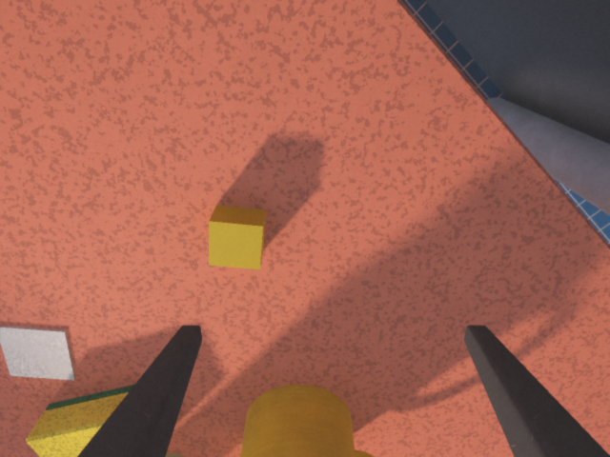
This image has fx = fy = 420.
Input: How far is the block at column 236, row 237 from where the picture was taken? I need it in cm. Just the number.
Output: 24
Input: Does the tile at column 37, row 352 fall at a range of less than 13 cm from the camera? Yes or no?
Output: no
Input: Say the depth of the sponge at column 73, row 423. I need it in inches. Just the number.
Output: 12
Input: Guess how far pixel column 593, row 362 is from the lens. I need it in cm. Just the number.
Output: 32
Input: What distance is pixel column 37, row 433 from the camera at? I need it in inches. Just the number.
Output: 12
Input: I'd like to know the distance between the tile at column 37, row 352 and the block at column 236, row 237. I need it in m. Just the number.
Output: 0.19
